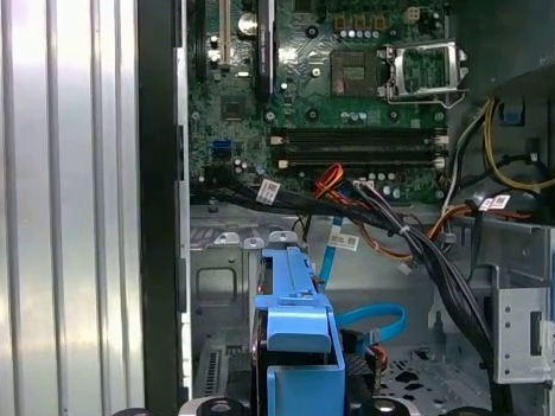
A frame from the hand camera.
camera to pixel (x=53, y=307) distance pls
(1) 428mm
(2) 1009mm
(3) 279mm
(4) 657mm
(1)

camera to pixel (x=511, y=94) distance pls
(1) 623mm
(2) 951mm
(3) 408mm
(3)

camera to pixel (x=20, y=155) distance pls
(1) 418mm
(2) 622mm
(1)

camera to pixel (x=196, y=115) distance pls
(1) 412mm
(2) 227mm
(3) 125mm
(4) 748mm
(1)

camera to pixel (x=281, y=371) distance pls
(1) 270mm
(2) 127mm
(2)

camera to pixel (x=269, y=57) distance pls
(1) 977mm
(2) 350mm
(3) 584mm
(2)

Is the gap between the camera and pixel (x=510, y=369) smaller than 590mm?
(1) No
(2) Yes
(2)

